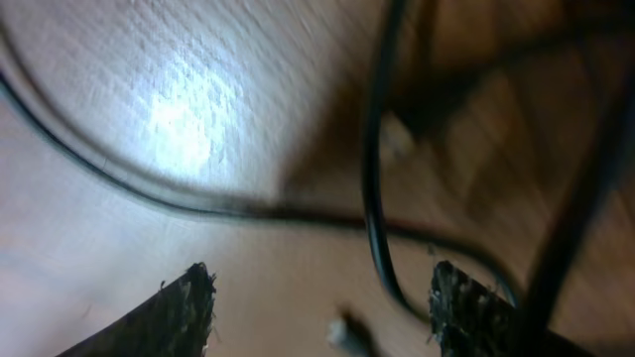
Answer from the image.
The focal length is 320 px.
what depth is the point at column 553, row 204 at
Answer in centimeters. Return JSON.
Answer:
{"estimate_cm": 11}
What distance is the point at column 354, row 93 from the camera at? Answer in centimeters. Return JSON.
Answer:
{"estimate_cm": 10}
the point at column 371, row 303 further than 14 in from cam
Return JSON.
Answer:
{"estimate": false}
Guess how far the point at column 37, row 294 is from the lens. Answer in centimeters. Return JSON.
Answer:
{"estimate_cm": 16}
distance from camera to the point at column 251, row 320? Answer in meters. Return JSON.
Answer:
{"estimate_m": 0.15}
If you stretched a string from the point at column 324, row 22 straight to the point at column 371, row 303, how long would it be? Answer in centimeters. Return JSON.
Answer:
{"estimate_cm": 11}
